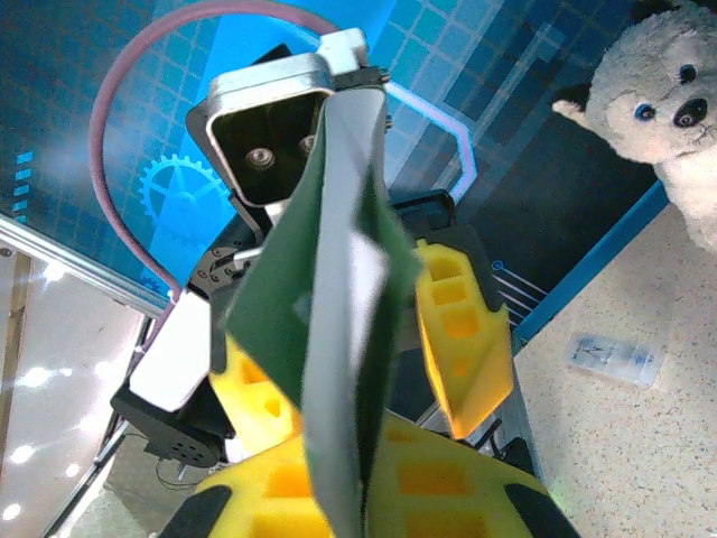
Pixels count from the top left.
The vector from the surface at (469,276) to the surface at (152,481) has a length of 398.9cm.
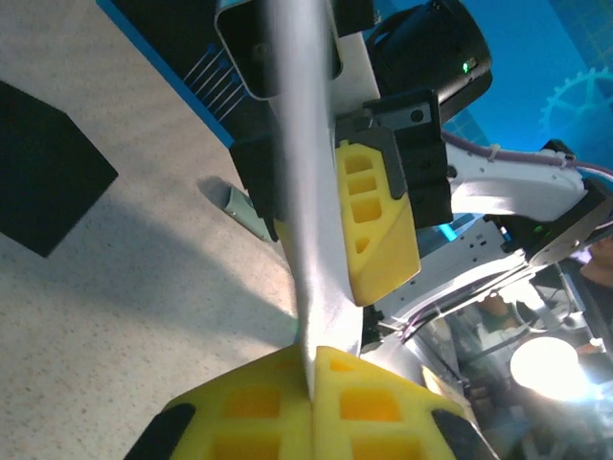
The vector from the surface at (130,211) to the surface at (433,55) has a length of 41.3cm.
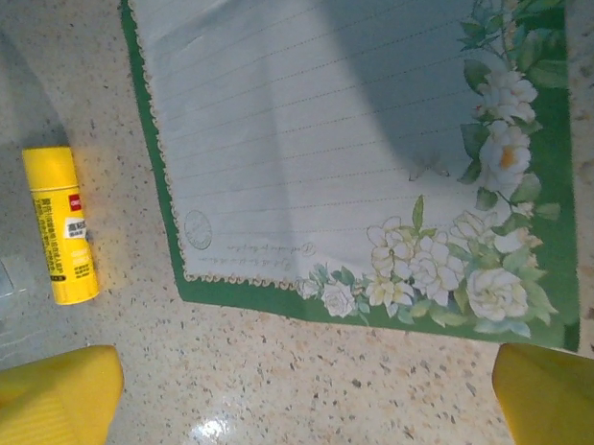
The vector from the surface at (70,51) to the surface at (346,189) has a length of 19.0cm.
